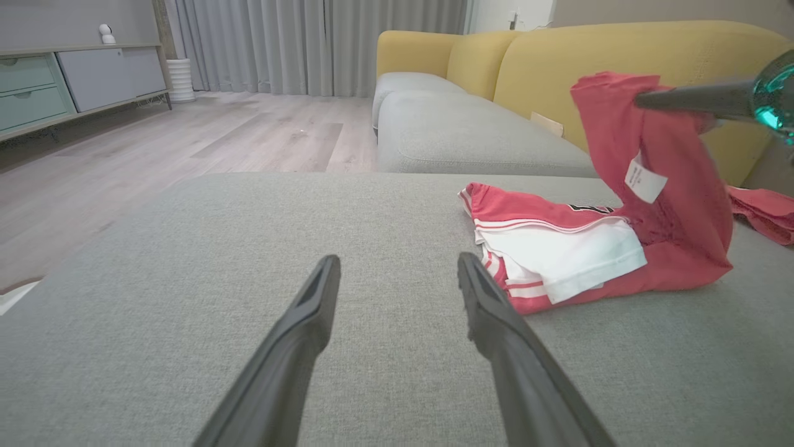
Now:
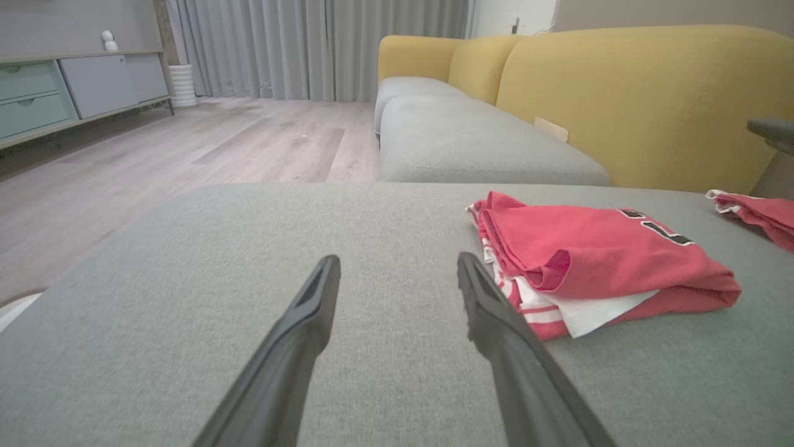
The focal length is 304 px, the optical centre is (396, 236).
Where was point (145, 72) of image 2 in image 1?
[142, 66]
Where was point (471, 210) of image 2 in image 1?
[464, 197]
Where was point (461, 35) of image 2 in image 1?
[460, 30]
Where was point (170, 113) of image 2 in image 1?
[168, 107]
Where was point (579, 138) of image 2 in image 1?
[573, 133]
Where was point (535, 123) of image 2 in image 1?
[531, 118]
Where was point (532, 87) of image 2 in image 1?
[529, 83]
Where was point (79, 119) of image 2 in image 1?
[77, 112]
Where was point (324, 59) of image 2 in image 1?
[322, 54]
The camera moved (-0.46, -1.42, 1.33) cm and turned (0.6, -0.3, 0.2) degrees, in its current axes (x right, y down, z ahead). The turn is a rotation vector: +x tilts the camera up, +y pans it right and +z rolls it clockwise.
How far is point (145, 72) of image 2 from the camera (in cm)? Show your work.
Same point in image 1: (142, 66)
Lens distortion: too large to triangulate
Depth ≈ 216.8 cm
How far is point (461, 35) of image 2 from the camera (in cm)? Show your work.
Same point in image 1: (460, 30)
Lens distortion: small
Without the rotation = (460, 30) rotated by (-0.6, 0.3, -0.2) degrees = (460, 34)
Disparity in x = 460 − 461 = -1 px, too small to triangulate
Depth ≈ 335.6 cm
